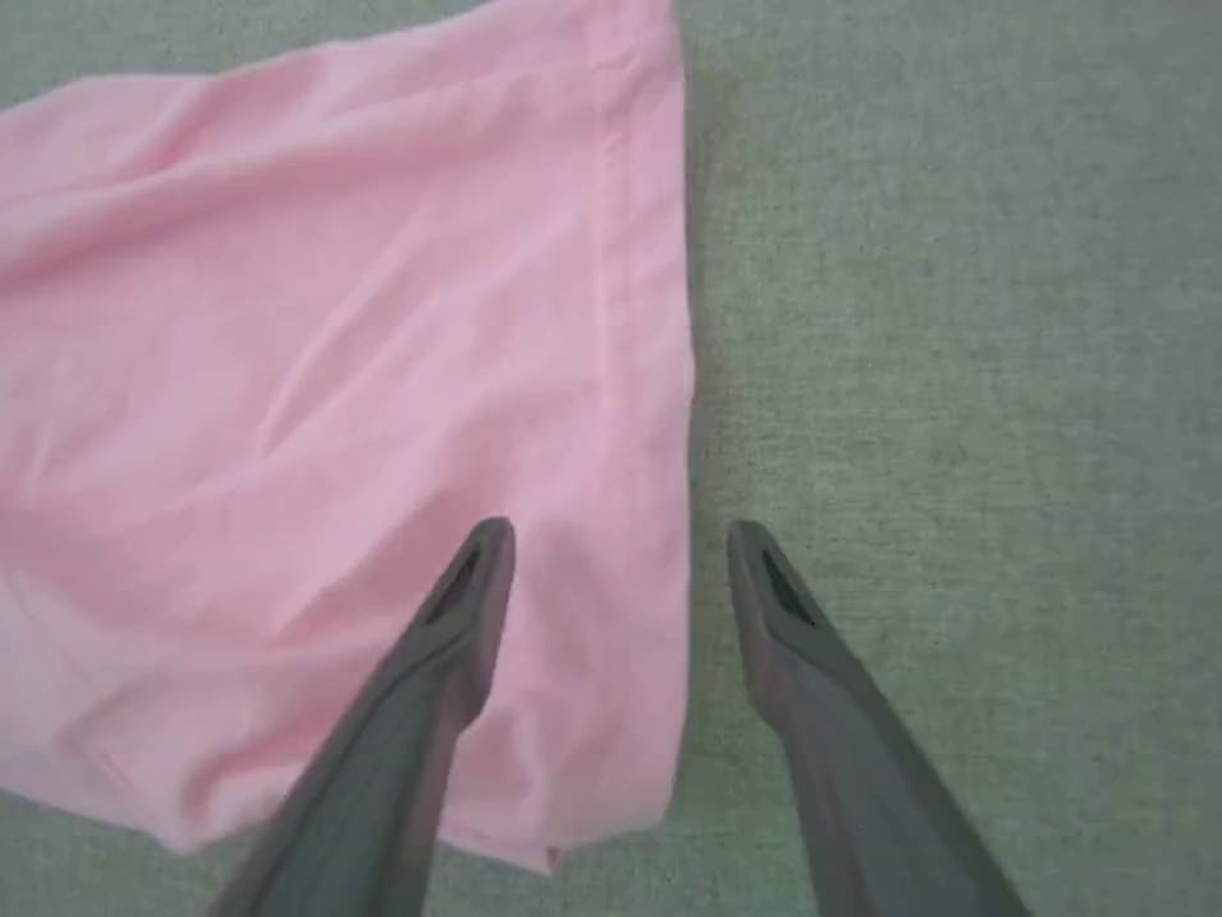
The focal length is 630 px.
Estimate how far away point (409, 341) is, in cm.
13.7
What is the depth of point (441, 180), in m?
0.14
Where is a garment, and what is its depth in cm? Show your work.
Location: (251, 322)
Edge pixels: (250, 66), (250, 823)
Apparent span = 823 − 66 = 757 px
Real span ≈ 16.6 cm
Distance = focal length × real span / apparent span = 630 × 16.6 / 757 = 13.8 cm
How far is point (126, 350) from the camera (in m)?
0.14
